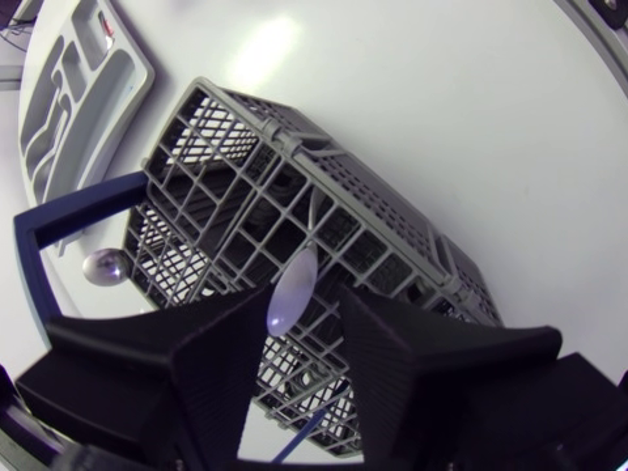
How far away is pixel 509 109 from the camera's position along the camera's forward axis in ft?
0.579

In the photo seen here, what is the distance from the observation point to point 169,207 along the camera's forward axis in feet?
0.493

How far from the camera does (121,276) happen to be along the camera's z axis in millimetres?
173

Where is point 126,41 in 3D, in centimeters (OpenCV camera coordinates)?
(-21.1, -21.1, 22.7)

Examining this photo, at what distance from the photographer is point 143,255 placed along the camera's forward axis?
0.173 meters

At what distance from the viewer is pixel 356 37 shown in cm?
19.7

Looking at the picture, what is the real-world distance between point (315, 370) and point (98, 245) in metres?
0.419

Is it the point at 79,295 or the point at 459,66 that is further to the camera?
the point at 79,295

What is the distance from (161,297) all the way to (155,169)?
0.089 metres

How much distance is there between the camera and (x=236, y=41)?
22.6 centimetres

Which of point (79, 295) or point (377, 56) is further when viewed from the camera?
point (79, 295)

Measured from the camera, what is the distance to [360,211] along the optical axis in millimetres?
113

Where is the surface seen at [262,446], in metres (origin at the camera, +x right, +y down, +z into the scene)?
(-0.086, 0.359, 0.404)

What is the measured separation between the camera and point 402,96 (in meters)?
0.202

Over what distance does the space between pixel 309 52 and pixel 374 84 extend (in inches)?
2.43

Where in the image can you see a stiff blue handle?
(54, 228)

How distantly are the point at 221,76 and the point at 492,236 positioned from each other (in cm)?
27.9

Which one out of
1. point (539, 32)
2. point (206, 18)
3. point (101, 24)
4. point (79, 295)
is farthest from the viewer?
point (79, 295)

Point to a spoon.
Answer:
(295, 291)
